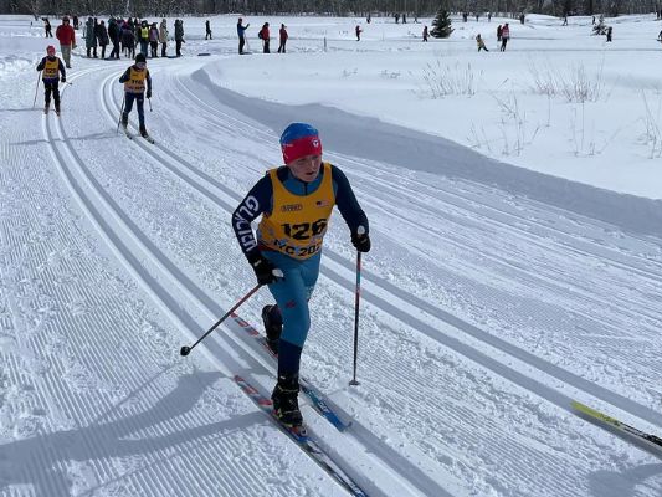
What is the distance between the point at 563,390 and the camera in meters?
4.53

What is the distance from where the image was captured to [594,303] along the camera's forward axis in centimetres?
582

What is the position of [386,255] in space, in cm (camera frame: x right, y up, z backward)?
(59, -7, -701)

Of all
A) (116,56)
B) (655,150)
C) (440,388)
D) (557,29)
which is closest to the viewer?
(440,388)

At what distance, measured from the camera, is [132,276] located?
20.6ft

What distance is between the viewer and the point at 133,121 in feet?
47.4

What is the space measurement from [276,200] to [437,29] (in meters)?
52.7

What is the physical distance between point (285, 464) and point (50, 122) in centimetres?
1226

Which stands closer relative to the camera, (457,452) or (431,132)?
(457,452)

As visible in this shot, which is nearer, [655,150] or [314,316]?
[314,316]

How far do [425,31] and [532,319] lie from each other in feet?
154

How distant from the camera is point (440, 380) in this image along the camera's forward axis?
15.2 feet

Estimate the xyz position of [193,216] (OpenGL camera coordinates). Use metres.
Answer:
(-1.71, 0.39, -8.10)

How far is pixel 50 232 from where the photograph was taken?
7322 mm

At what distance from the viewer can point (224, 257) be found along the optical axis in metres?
6.86

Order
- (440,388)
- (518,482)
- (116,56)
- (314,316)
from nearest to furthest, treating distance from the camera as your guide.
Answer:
(518,482), (440,388), (314,316), (116,56)

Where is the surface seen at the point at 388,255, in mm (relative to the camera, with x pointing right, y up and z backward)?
(605, -72, -7004)

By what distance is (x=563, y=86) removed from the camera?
51.4ft

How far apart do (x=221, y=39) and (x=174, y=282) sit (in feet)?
139

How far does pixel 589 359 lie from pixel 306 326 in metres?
2.26

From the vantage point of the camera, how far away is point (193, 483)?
11.8 feet

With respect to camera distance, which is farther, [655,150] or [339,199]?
[655,150]

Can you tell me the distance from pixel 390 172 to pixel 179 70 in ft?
56.5
